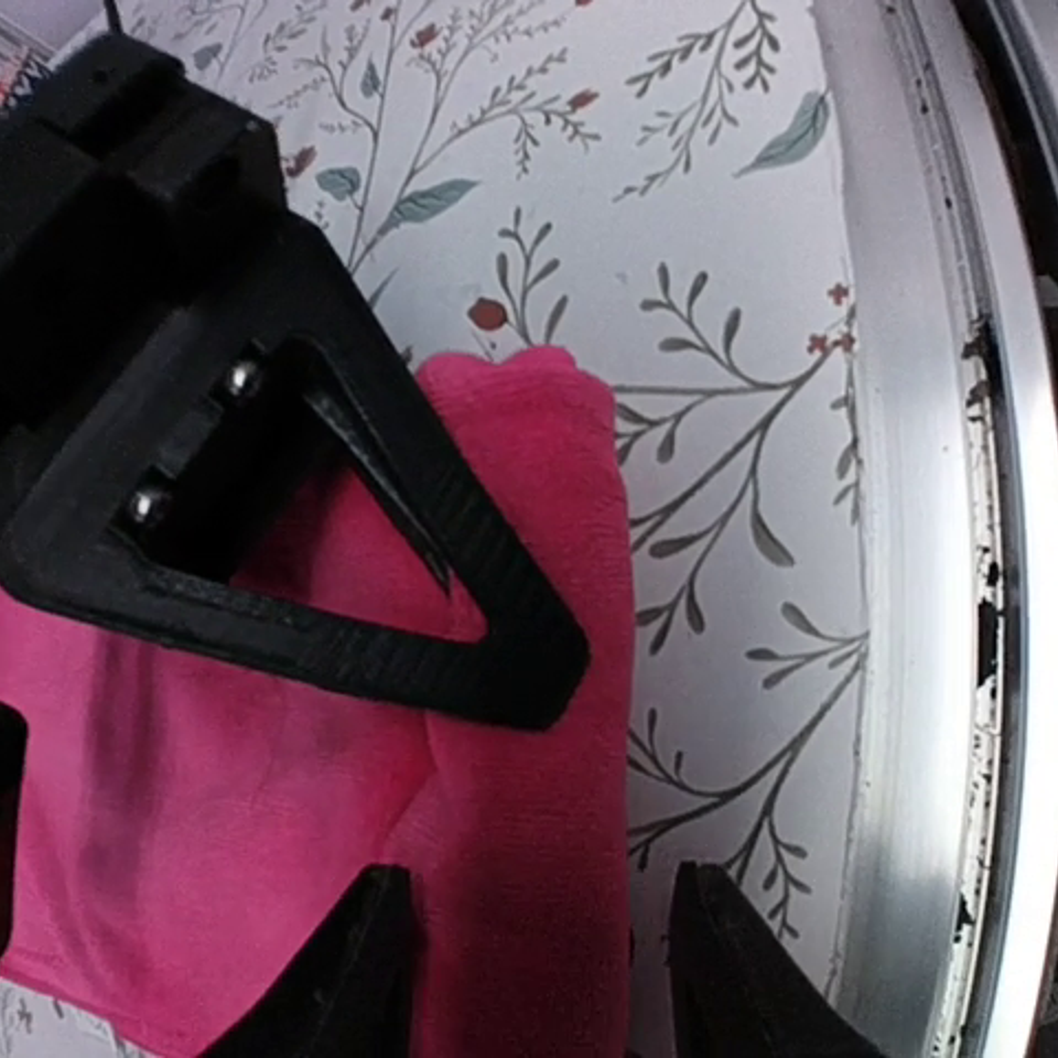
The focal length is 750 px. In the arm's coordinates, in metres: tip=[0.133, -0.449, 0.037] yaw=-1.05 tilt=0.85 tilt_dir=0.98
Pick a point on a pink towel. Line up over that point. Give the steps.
Pink towel: at (206, 799)
Spot straight below the gripper: (550, 895)
Gap right in the image ~ -0.082 m
Gap up in the image ~ 0.008 m
Image right, in the arm's axes = (cos(yaw), sin(yaw)) = (cos(-1.05), sin(-1.05)) = (0.498, -0.867)
Image up, in the arm's axes = (-sin(yaw), cos(yaw)) = (0.867, 0.498)
Move = gap right * image right + gap up * image up = -0.082 * (0.498, -0.867) + 0.008 * (0.867, 0.498) = (-0.034, 0.075) m
Goal = tip + move = (0.133, -0.449) + (-0.034, 0.075) = (0.099, -0.374) m
Distance to move = sqrt((-0.034)**2 + 0.075**2) = 0.082 m
Already lined up (within 0.02 m)? 0.082 >= 0.02, so no
